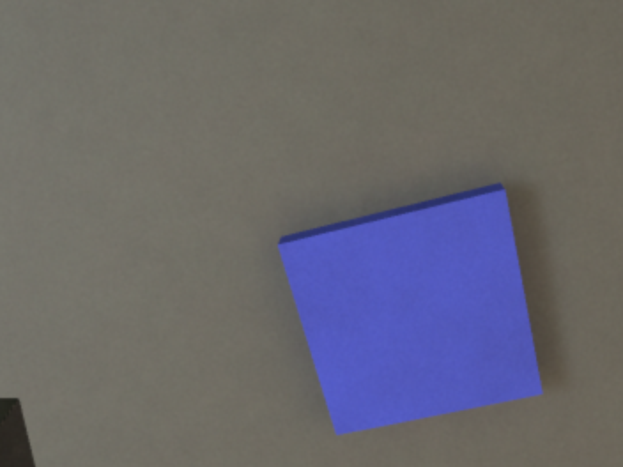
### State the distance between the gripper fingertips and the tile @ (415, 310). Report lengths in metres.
0.119 metres.

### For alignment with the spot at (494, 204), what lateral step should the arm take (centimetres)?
Right 4.6 centimetres.

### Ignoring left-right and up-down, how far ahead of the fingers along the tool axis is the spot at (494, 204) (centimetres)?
11.2 centimetres.

